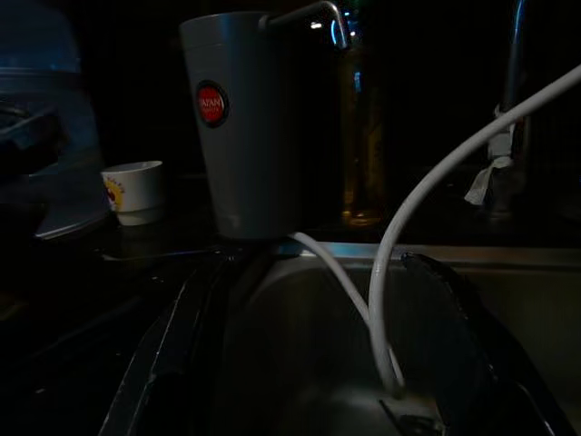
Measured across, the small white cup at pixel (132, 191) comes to 74mm.
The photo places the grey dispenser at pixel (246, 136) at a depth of 393mm.
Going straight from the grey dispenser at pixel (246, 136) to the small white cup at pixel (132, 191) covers 214mm.
